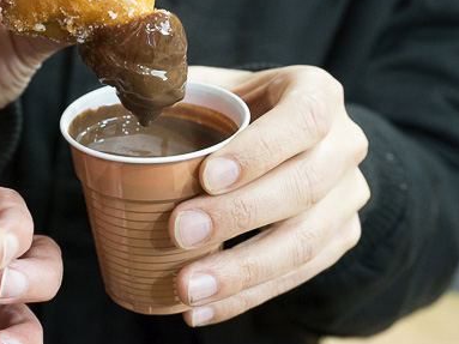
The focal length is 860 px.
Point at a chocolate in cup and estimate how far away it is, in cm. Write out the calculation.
Pixel: (144, 204)
Edge pixels: (130, 307), (189, 82)
Apparent size = sqrt((189 - 130)**2 + (307 - 82)**2) = 233 px
Real size ~ 9.0 cm
Depth = focal length * real size / apparent size = 860 * 9.0 / 233 = 33.2 cm
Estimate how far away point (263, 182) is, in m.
0.324
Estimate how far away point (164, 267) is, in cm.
33.8
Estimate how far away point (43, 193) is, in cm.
45.4
